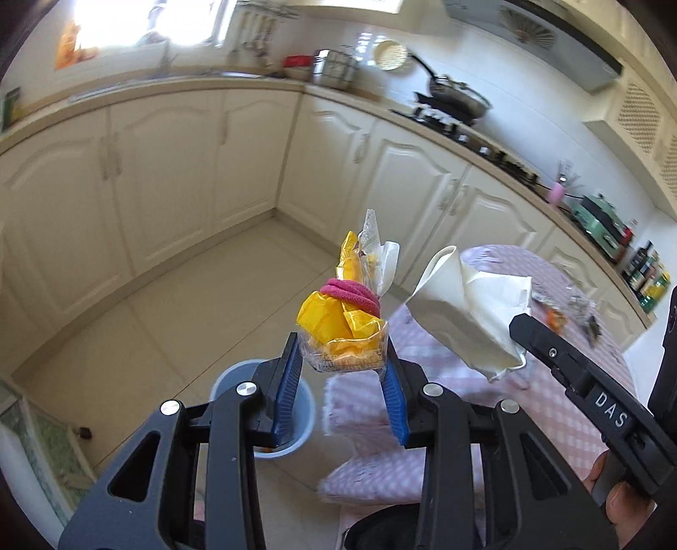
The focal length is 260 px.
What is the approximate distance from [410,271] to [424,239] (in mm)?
182

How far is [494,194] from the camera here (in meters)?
0.820

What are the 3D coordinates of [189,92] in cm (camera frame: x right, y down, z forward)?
(-47.7, -58.8, 58.4)

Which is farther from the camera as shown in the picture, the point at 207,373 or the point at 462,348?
the point at 207,373

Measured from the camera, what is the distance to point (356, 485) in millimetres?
366

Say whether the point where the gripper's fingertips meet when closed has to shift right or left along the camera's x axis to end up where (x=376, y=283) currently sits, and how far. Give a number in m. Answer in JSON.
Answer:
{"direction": "right", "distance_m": 0.021}

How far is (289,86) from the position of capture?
3.021ft

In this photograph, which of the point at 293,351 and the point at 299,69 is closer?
the point at 293,351

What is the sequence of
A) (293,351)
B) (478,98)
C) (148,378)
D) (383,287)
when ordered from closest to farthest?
(293,351), (383,287), (148,378), (478,98)

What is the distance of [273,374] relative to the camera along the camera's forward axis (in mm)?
87

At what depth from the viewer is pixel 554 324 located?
0.276m

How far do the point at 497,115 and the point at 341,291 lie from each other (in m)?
1.557

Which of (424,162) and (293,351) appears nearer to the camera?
(293,351)

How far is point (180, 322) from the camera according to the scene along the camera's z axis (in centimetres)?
86.5

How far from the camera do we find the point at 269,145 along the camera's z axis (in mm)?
1085

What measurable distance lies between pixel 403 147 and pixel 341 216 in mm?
466

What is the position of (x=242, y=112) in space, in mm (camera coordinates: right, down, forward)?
(-373, -635, 829)

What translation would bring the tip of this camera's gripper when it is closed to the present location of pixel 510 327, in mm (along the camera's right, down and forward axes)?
(105, -3, 1)

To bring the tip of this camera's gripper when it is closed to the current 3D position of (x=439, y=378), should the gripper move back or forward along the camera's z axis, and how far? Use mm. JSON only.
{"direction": "forward", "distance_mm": 130}

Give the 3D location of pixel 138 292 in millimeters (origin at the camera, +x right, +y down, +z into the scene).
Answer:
(-840, 75, 868)

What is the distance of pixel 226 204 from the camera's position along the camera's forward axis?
110.4 cm

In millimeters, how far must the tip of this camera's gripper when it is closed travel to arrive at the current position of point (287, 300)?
1009

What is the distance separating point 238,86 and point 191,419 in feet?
3.411

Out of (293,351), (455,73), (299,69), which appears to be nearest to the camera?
(293,351)

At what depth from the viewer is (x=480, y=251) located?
38.9cm

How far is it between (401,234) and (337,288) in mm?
1064

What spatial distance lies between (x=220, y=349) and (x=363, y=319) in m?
0.893
